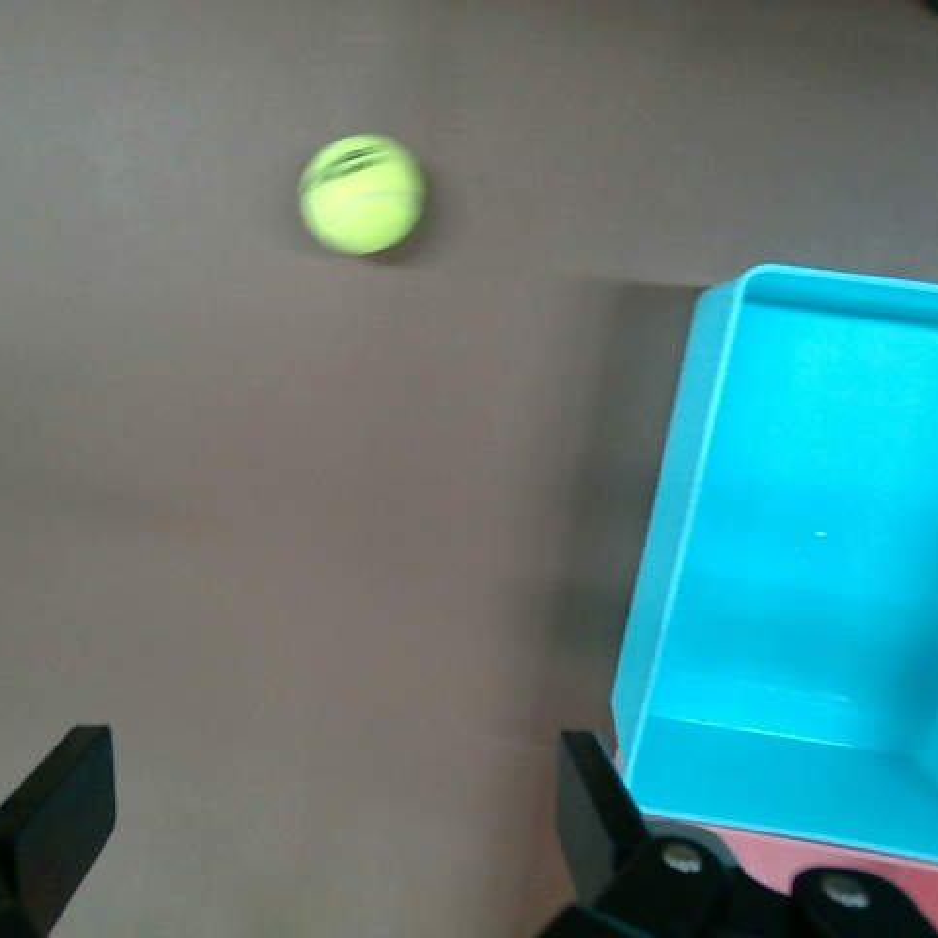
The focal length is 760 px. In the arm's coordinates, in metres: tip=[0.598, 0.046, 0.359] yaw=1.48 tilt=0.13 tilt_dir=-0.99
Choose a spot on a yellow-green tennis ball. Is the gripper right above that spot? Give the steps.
Yellow-green tennis ball: pixel (360, 190)
Going straight down, the gripper lands at: (427, 455)
Error right in the picture ≈ -0.034 m
Error up in the picture ≈ 0.166 m
Picture right, in the arm's axes = (cos(yaw), sin(yaw)) = (cos(1.48), sin(1.48)) = (0.091, 0.996)
Picture up, in the arm's axes = (-sin(yaw), cos(yaw)) = (-0.996, 0.091)
Move = error right · picture right + error up · picture up = -0.034 · (0.091, 0.996) + 0.166 · (-0.996, 0.091) = (-0.168, -0.019) m
Target = tip + move = (0.598, 0.046) + (-0.168, -0.019) = (0.430, 0.027) m
Distance to move = √((-0.168)² + (-0.019)²) = 0.169 m
Lined up (within 0.02 m)? 0.169 ≥ 0.02, so no
